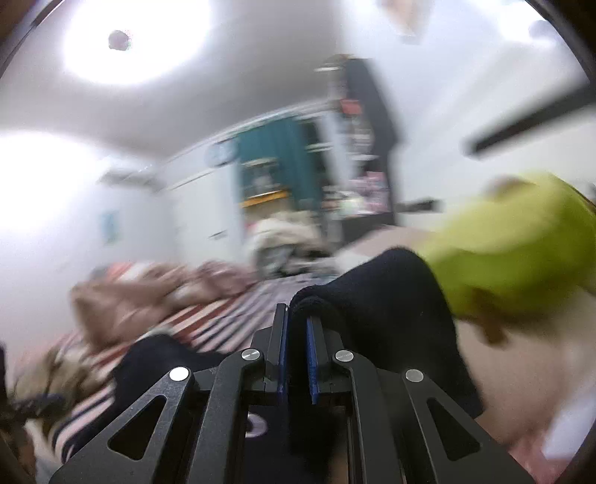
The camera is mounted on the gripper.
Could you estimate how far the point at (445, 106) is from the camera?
51.5 centimetres

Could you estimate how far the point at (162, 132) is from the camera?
249.9 centimetres

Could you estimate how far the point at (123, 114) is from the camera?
170.7 centimetres

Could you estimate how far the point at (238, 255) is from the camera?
333.6 centimetres

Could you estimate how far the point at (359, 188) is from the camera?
215.9 centimetres

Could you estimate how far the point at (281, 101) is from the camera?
267.6 centimetres

